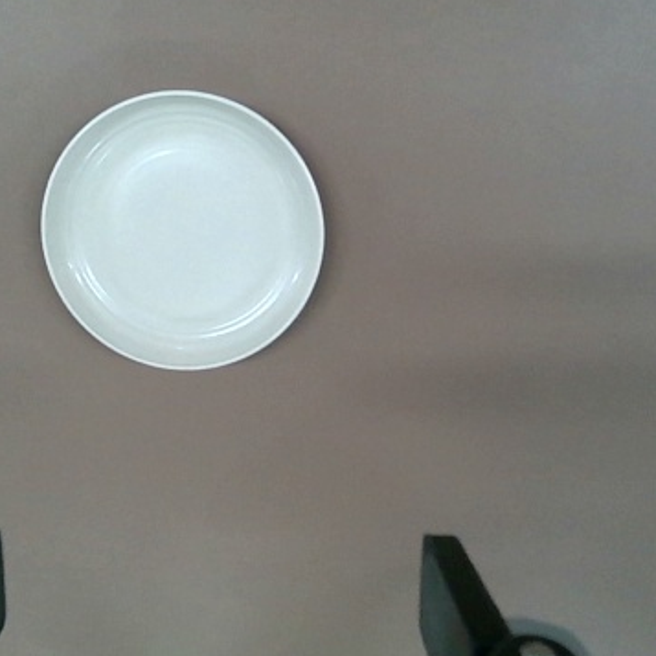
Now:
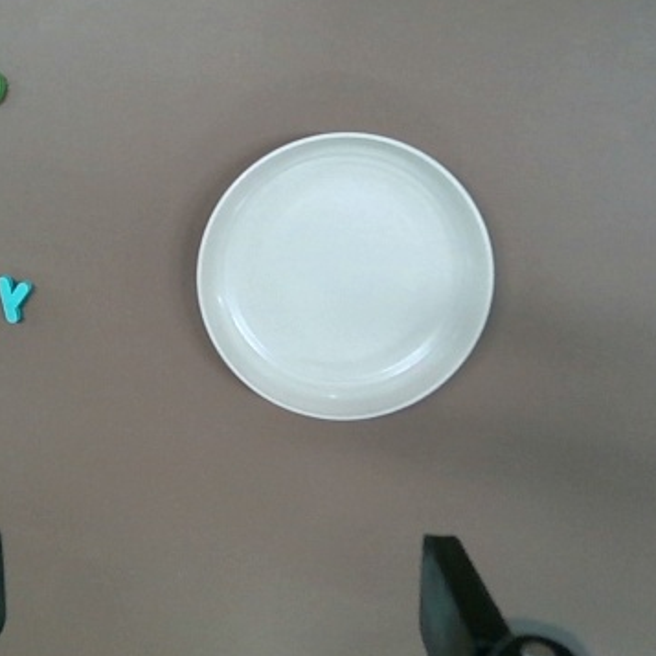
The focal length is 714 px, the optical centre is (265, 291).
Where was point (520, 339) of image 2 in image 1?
[368, 258]
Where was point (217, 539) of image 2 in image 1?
[133, 506]
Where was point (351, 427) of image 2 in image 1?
[231, 374]
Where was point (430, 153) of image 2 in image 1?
[241, 98]
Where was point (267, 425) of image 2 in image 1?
[152, 388]
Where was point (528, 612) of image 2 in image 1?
[440, 518]
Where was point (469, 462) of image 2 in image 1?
[349, 385]
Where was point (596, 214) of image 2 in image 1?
[409, 125]
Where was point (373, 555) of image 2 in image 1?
[282, 493]
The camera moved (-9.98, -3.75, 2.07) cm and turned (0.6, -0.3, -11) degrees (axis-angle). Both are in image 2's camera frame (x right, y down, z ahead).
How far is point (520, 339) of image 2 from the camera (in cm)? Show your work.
Same point in image 1: (368, 258)
Lens distortion: small
Corrected for the turn = (368, 258) rotated by (-0.6, 0.3, 11) degrees = (375, 286)
Disparity in x = 375 − 520 = -145 px
Pixels from centre = 375 − 265 = 110 px
Depth = (focal length × move right − pixels from centre × move ahead) ÷ disparity = (714 × (-9.98) − 110 × 2.07) ÷ (-145) = (-7125.72 − 227.7) ÷ (-145) = -7353.42 ÷ (-145) = 50.7 cm
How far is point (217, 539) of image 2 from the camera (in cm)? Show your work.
Same point in image 1: (133, 506)
Lens distortion: small
Corrected for the turn = (133, 506) rotated by (-0.6, 0.3, 11) degrees = (97, 485)
Disparity in x = 97 − 217 = -120 px
Pixels from centre = 97 − 265 = -168 px
Depth = (focal length × move right − pixels from centre × move ahead) ÷ disparity = (714 × (-9.98) − (-168) × 2.07) ÷ (-120) = (-7125.72 − (-347.76)) ÷ (-120) = -6777.96 ÷ (-120) = 56.5 cm
